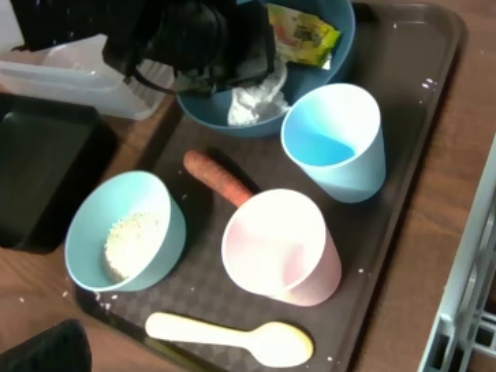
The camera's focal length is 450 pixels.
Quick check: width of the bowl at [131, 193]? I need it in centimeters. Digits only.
11.7
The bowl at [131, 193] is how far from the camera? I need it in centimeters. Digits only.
44.6
